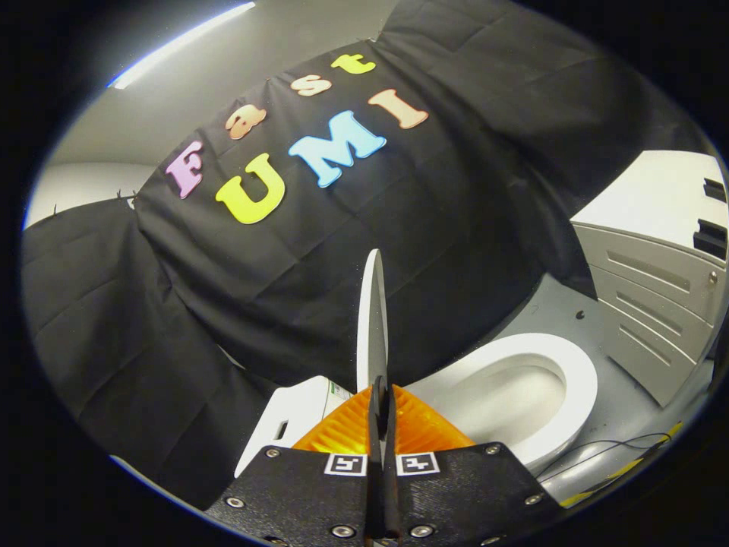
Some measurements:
- Guess how far point [418, 190] is from the lens. Use centimetres. Round it. Don't use digits.
- Ninety-nine centimetres.
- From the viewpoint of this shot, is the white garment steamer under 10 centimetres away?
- No white garment steamer in view.
- white toilet seat visible?
- Yes.
